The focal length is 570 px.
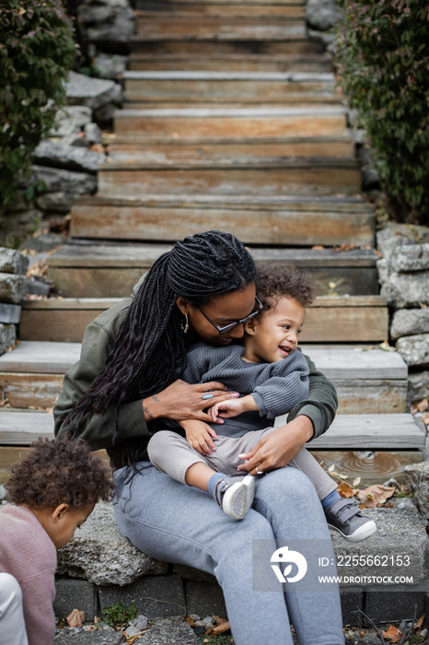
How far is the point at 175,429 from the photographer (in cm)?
215

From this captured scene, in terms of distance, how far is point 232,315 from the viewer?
2.07m

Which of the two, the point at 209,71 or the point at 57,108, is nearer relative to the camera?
the point at 57,108

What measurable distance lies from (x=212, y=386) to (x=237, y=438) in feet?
0.71

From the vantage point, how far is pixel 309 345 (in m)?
3.45

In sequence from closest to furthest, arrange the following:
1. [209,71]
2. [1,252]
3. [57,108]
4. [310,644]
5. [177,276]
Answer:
[310,644] → [177,276] → [1,252] → [57,108] → [209,71]

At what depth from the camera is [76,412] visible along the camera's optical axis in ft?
6.72

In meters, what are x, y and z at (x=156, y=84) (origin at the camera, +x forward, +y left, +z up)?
(5.82, 0.59, 2.42)

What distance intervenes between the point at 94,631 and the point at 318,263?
249 cm

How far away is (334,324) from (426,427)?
79 centimetres

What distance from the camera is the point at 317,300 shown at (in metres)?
3.41

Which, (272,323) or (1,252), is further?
(1,252)

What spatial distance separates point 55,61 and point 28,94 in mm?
375

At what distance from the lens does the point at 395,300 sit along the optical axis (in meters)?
3.43

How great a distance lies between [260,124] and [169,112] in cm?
87

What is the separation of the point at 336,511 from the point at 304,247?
246 cm

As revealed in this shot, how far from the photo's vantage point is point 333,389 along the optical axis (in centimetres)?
226

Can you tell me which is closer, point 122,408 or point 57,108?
point 122,408

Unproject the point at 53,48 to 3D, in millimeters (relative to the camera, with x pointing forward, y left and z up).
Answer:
(3709, 1041, 1775)

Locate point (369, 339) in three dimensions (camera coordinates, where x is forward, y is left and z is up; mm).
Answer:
(3436, -931, -102)

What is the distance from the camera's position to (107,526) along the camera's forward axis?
2.31 meters

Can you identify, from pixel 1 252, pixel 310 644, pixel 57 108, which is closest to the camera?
pixel 310 644

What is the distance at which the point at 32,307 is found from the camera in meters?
3.45
